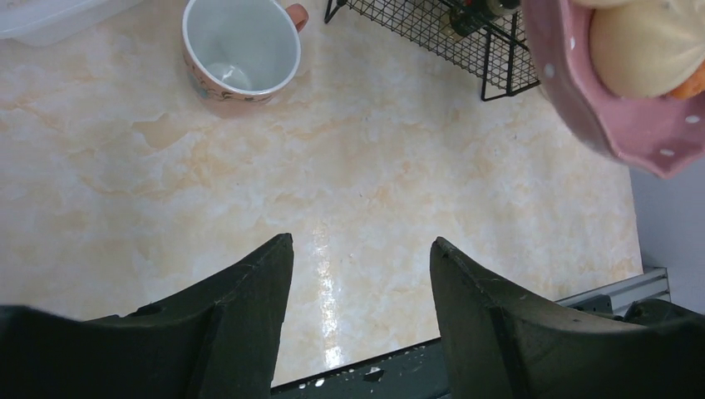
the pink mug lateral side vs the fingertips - Left.
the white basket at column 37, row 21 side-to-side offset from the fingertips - 0.18 m left.
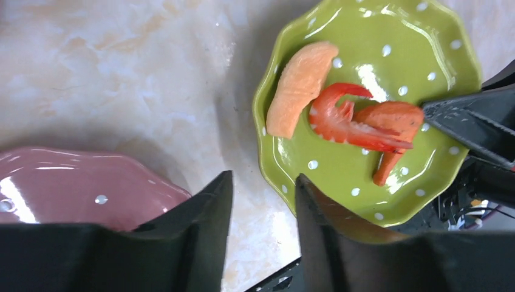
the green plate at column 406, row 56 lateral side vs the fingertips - Right.
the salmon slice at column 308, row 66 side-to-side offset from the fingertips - 0.03 m right.
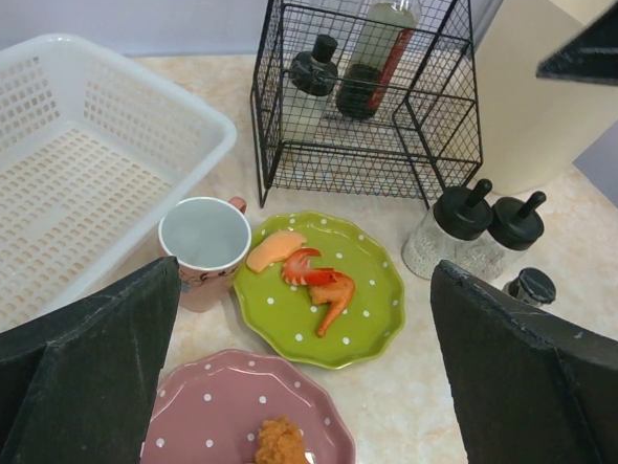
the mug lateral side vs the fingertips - Left.
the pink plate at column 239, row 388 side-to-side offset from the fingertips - 0.06 m left.
